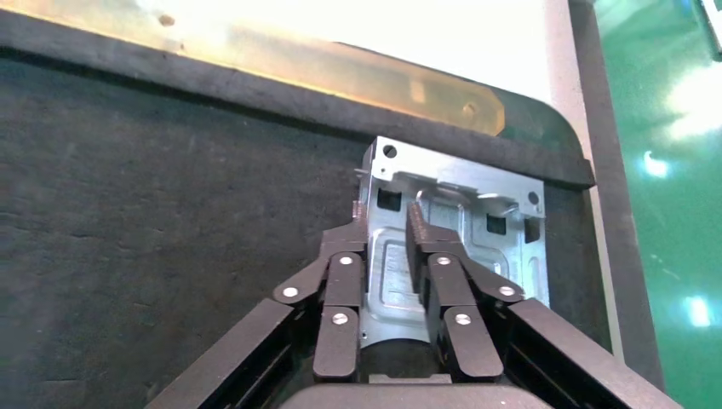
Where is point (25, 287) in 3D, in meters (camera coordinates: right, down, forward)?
(-0.140, 0.033, 0.152)

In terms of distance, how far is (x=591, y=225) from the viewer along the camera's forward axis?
270 millimetres

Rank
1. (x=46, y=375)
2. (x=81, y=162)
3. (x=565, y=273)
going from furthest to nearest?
1. (x=565, y=273)
2. (x=81, y=162)
3. (x=46, y=375)

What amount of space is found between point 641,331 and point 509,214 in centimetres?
15.4

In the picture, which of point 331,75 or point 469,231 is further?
point 331,75

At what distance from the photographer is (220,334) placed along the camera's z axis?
0.170 m

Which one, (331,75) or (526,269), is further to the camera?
(331,75)

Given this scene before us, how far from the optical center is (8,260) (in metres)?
0.153

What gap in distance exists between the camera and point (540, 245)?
0.196m

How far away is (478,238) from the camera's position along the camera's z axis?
18.8cm

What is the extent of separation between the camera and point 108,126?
0.183 meters

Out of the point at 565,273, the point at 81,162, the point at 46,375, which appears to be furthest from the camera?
the point at 565,273

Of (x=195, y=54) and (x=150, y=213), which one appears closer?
(x=150, y=213)

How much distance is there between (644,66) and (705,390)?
281mm

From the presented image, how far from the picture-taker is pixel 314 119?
217mm

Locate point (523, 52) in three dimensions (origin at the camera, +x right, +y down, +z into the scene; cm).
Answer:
(14.1, -13.8, 32.6)

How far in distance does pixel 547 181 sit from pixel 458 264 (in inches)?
7.35

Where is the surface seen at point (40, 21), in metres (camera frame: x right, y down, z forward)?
(-0.159, -0.092, 0.182)

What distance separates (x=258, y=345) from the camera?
0.266ft

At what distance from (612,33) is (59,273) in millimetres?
471

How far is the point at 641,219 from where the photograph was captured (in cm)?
28.8

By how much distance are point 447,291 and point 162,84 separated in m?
0.183

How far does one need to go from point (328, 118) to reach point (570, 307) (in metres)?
0.195
